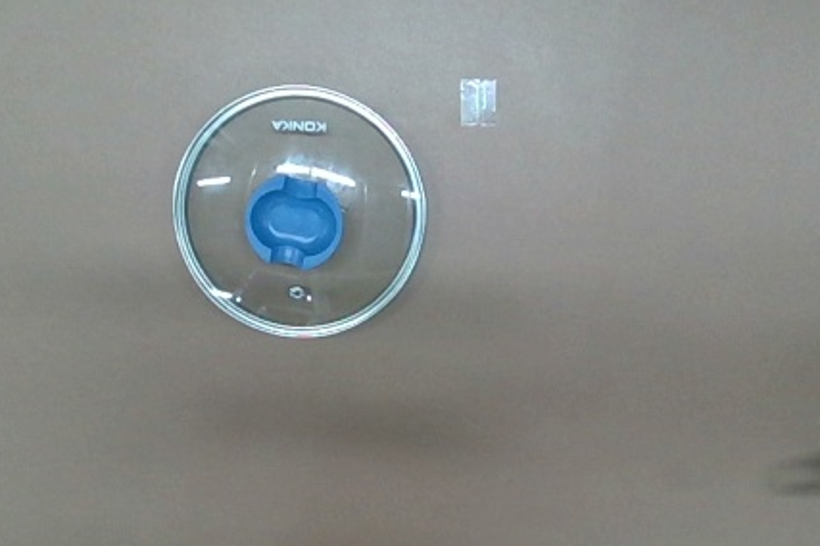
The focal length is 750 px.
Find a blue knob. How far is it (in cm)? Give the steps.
Location: (296, 223)
Opposite edges: (246, 212), (341, 232)
Span in the image = sqrt((341 - 246)^2 + (232 - 212)^2) = 97 px
Physical span: about 6.1 cm
Depth = focal length * physical span / span in the image = 750 * 6.1 / 97 = 47.2 cm
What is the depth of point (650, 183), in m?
0.51
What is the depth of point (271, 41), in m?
0.49
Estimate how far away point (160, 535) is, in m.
0.57
